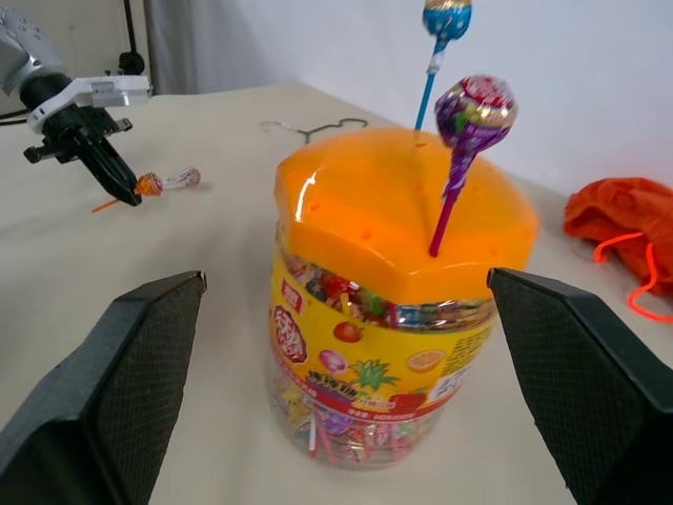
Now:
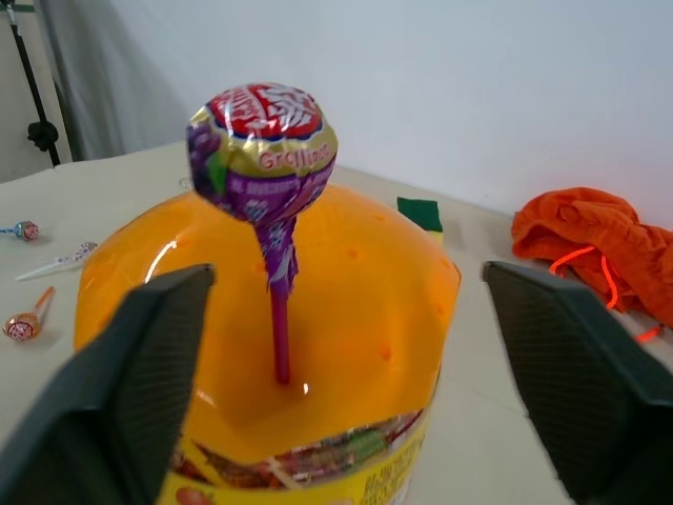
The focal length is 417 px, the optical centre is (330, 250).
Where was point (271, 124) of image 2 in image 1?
[496, 100]
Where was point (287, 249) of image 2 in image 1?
[466, 171]
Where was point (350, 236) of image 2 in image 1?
[474, 177]
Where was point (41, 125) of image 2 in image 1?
[131, 55]
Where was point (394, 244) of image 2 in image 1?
[503, 187]
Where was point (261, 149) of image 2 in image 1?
[488, 112]
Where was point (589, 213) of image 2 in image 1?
[644, 202]
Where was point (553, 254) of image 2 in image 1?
[602, 235]
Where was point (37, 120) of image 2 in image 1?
[128, 50]
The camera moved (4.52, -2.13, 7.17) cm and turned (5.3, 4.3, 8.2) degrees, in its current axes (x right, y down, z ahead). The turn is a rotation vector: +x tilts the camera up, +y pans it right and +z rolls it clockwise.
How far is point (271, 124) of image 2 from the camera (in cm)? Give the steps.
Match in image 1: (496, 100)
Lens distortion: small
Corrected for the turn = (496, 100) rotated by (-5.3, -4.3, -8.2) degrees = (438, 127)
Shift in x = 438 - 271 = 167 px
Pixels from centre = 438 - 330 = 108 px
Depth = (focal length × move right - pixels from centre × move ahead) / shift = (417 × 4.52 - 108 × 7.17) / 167 = (1884.84 - 774.36) / 167 = 1110.48 / 167 = 6.6 cm
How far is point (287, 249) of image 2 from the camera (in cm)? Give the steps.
Match in image 1: (466, 171)
Lens distortion: small
Corrected for the turn = (466, 171) rotated by (-5.3, -4.3, -8.2) degrees = (421, 196)
Shift in x = 421 - 287 = 134 px
Pixels from centre = 421 - 330 = 91 px
Depth = (focal length × move right - pixels from centre × move ahead) / shift = (417 × 4.52 - 91 × 7.17) / 134 = (1884.84 - 652.47) / 134 = 1232.37 / 134 = 9.2 cm
